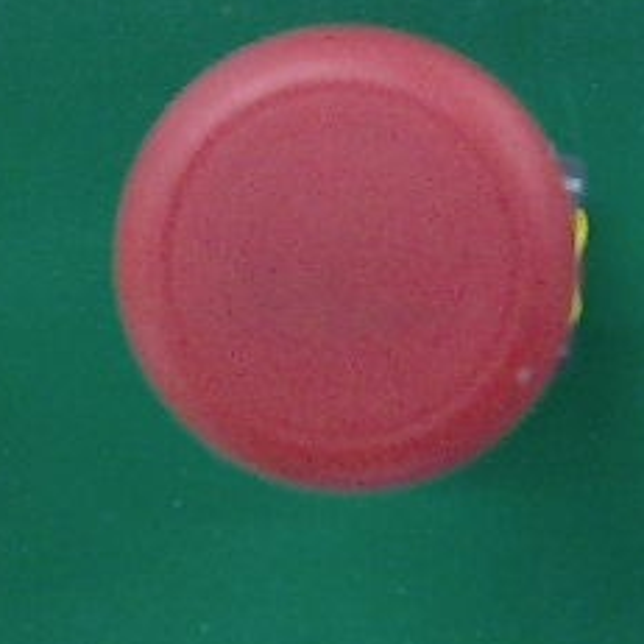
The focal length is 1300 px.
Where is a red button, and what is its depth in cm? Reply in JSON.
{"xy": [347, 271], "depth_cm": 13.4}
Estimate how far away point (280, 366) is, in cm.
13.5
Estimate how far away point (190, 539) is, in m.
0.181
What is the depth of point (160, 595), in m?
0.181
